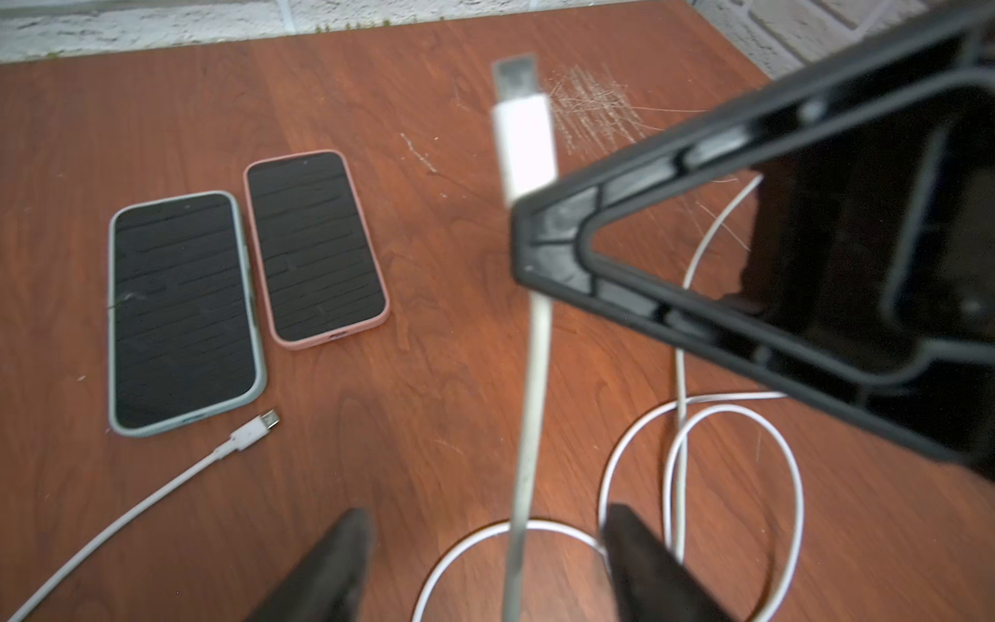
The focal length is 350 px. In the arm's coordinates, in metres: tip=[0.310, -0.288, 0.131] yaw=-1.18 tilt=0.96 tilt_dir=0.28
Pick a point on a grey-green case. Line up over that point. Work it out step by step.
Grey-green case: pixel (183, 312)
Going straight down, the gripper lands at: (462, 511)
Offset right in the image ~ -0.173 m
Offset up in the image ~ 0.100 m
Image right, in the arm's axes = (cos(yaw), sin(yaw)) = (cos(-1.18), sin(-1.18)) = (0.381, -0.925)
Image up, in the arm's axes = (-sin(yaw), cos(yaw)) = (0.925, 0.381)
Move = offset right * image right + offset up * image up = -0.173 * (0.381, -0.925) + 0.100 * (0.925, 0.381) = (0.027, 0.198) m
Goal = tip + move = (0.310, -0.288) + (0.027, 0.198) = (0.337, -0.090) m
Length of the move = sqrt(0.027**2 + 0.198**2) = 0.200 m
Lined up already (within 0.02 m)? 0.200 >= 0.02, so no
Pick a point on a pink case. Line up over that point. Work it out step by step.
Pink case: pixel (314, 247)
Going straight down, the gripper lands at: (462, 511)
Offset right in the image ~ -0.110 m
Offset up in the image ~ 0.152 m
Image right, in the arm's axes = (cos(yaw), sin(yaw)) = (cos(-1.18), sin(-1.18)) = (0.381, -0.925)
Image up, in the arm's axes = (-sin(yaw), cos(yaw)) = (0.925, 0.381)
Move = offset right * image right + offset up * image up = -0.110 * (0.381, -0.925) + 0.152 * (0.925, 0.381) = (0.099, 0.160) m
Goal = tip + move = (0.310, -0.288) + (0.099, 0.160) = (0.409, -0.128) m
Length of the move = sqrt(0.099**2 + 0.160**2) = 0.188 m
Lined up already (within 0.02 m)? 0.188 >= 0.02, so no
